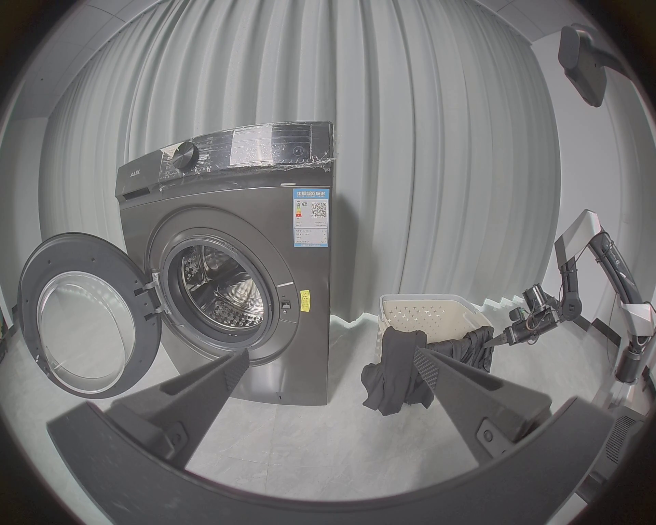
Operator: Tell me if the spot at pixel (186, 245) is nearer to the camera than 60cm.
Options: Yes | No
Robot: Yes
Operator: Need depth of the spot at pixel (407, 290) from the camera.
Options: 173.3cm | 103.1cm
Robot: 103.1cm
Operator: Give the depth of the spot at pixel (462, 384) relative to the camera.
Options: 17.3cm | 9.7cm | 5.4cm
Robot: 5.4cm
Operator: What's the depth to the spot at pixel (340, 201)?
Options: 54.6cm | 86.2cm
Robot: 86.2cm
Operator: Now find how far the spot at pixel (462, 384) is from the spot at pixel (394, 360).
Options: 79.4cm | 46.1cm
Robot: 46.1cm
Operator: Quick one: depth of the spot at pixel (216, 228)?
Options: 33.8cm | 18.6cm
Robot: 33.8cm
